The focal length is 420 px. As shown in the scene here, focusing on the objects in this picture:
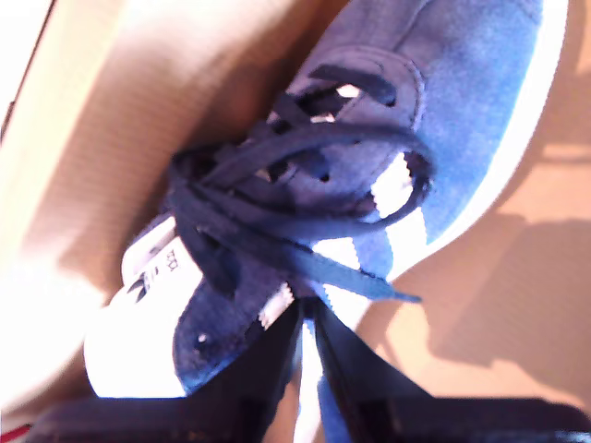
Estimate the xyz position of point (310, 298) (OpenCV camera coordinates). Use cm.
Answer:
(0.3, 2.4, 12.8)

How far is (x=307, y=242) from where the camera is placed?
0.129 meters

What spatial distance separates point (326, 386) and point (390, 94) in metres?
0.088

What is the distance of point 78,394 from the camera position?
20.4cm

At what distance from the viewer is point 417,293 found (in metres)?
0.196

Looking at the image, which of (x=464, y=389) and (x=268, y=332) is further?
(x=464, y=389)

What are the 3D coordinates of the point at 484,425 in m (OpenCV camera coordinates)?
(0.023, 0.026, 0.053)

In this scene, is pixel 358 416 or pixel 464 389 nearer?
pixel 358 416

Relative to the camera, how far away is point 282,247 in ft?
0.417

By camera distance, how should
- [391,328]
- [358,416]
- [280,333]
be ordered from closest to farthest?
[358,416] → [280,333] → [391,328]

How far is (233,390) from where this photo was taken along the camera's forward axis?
79mm

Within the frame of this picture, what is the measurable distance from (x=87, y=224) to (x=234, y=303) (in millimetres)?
62

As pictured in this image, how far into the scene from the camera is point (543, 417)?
54 mm

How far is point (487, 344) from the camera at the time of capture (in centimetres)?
18.7

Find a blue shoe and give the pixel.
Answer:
[387, 149]

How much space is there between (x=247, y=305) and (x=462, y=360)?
114 millimetres

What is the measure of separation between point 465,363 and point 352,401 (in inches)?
5.30

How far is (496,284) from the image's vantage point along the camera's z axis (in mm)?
186
